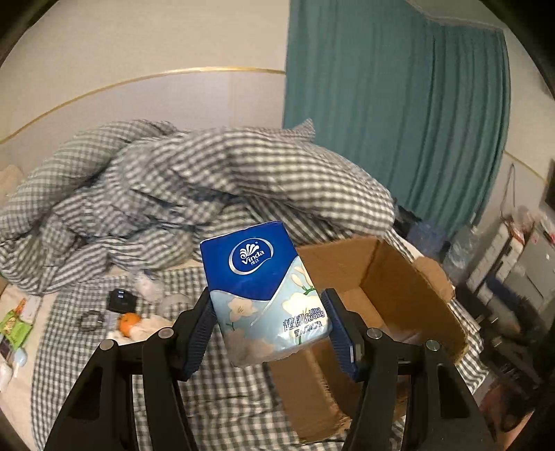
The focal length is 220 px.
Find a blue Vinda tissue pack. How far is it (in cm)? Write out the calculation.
Pixel: (257, 278)
Opposite edges: (213, 308), (310, 278)
Span in pixels = √((310 − 213)² + (308 − 278)²) = 102 px
True span ≈ 5.0 cm
Distance from the camera = focal length × true span / span in pixels = 220 × 5.0 / 102 = 10.8 cm
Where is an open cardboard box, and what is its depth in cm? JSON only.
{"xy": [382, 278], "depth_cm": 39.9}
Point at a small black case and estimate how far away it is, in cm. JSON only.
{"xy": [121, 300], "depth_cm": 37.5}
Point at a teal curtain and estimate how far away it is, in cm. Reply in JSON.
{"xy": [399, 121], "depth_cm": 150.7}
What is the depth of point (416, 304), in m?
0.307
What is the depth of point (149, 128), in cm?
47.5
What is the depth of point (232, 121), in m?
1.143
